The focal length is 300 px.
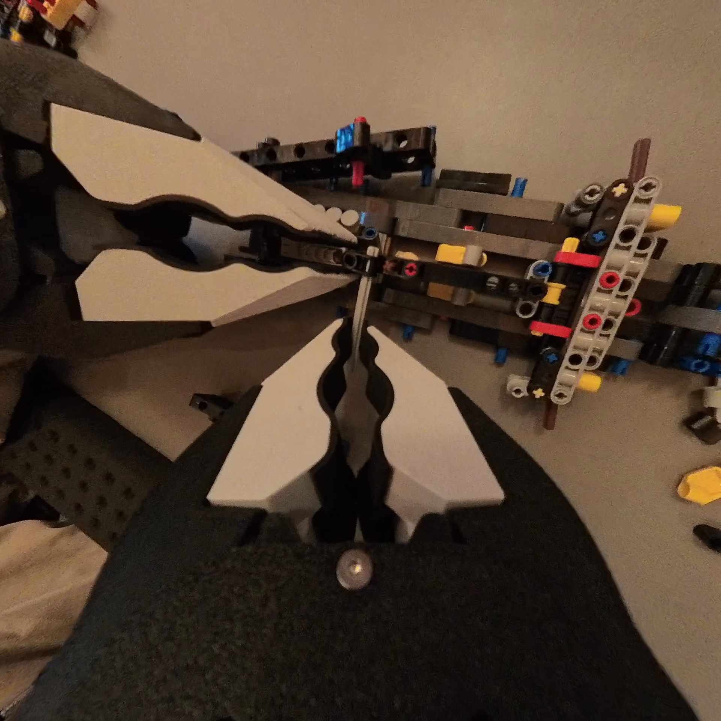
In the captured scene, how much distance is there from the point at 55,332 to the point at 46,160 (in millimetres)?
55

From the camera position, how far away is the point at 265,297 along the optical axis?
120 mm

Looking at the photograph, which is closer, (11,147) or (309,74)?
(11,147)

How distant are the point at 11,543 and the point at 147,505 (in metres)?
0.334

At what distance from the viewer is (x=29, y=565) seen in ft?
0.809

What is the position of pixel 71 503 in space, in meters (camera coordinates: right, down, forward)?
(-0.239, 0.118, 0.250)

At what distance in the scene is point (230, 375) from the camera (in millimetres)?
209

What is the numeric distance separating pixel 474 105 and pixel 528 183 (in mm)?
46

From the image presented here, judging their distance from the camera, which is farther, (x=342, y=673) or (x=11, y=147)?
(x=11, y=147)

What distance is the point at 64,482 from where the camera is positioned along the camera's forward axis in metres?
0.249

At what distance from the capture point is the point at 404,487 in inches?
2.69

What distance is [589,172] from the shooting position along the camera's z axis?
0.439 ft

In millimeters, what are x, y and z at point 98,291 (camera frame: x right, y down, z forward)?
(-90, -24, 104)

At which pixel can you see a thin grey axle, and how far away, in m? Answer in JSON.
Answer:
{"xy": [361, 312], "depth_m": 0.133}

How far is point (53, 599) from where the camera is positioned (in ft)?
0.769

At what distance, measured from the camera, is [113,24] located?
0.195 metres

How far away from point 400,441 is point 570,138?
15.6cm

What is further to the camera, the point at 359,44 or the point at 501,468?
the point at 359,44
